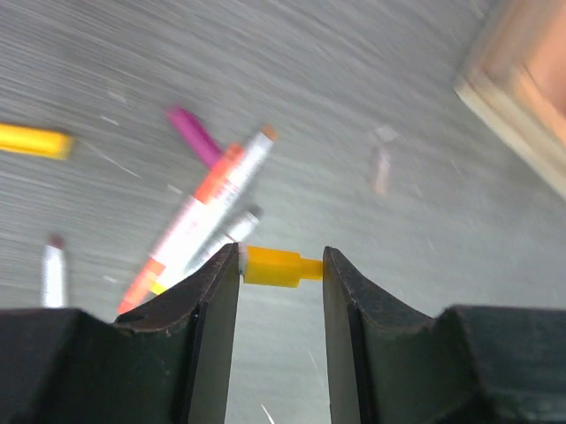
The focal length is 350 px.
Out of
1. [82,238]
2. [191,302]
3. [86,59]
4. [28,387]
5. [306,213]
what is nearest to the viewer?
[28,387]

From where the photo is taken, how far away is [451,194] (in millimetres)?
306

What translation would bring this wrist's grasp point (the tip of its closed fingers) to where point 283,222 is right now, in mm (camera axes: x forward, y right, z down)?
(109, 2, -11)

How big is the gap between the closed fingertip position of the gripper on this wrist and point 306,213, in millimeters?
116

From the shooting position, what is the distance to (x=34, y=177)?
0.650 ft

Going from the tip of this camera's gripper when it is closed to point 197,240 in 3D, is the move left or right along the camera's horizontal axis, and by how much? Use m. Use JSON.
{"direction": "left", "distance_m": 0.055}

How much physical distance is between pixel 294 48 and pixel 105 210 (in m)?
0.161

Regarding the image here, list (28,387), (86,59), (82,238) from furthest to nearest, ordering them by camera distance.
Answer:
1. (82,238)
2. (86,59)
3. (28,387)

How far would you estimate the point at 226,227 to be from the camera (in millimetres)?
242

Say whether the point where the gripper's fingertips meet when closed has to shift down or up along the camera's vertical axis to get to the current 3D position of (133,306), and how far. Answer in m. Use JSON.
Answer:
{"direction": "down", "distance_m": 0.045}

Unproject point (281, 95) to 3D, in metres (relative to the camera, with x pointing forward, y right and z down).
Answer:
(0.234, -0.001, -0.080)

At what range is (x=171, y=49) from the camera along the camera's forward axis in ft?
0.674

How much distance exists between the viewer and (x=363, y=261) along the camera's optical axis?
0.292 meters

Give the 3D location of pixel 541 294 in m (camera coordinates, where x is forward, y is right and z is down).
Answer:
(0.386, 0.291, 0.091)

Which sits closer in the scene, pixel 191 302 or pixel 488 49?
pixel 191 302

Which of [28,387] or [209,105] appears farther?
[209,105]

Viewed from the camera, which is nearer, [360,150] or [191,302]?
[191,302]

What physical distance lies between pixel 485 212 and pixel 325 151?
181 millimetres

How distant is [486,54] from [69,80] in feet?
0.949

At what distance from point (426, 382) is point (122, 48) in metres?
0.222

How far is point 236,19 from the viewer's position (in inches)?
8.40

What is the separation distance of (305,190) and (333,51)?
99 mm

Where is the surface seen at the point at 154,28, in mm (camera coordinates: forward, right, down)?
(200, -75, -108)

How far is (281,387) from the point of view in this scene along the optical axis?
0.971ft

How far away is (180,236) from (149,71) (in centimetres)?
10.2

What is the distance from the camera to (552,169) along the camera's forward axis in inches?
12.32

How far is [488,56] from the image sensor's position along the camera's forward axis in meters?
0.261
